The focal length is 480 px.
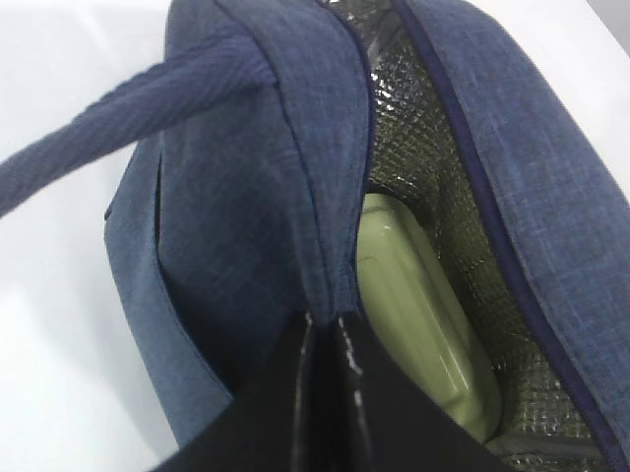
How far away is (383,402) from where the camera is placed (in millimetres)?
76

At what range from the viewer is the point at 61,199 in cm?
25.8

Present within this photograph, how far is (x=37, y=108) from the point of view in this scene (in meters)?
0.272

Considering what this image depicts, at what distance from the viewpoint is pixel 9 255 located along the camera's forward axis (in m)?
0.237

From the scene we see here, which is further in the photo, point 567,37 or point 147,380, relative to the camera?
point 567,37

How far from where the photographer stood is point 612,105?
534 millimetres

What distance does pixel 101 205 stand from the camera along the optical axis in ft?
0.863

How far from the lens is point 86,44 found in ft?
0.996

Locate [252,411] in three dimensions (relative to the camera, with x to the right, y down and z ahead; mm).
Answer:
(-10, 31, 80)

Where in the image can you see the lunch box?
(418, 315)

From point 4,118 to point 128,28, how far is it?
0.339ft

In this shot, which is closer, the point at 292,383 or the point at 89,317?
the point at 292,383

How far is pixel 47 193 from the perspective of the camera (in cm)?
25.6

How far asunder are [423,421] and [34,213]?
23.8 cm

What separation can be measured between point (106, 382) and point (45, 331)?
0.037m

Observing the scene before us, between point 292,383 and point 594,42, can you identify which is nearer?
point 292,383

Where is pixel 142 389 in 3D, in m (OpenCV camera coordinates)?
(-0.083, 0.082, 0.234)

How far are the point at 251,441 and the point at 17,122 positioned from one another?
259 mm
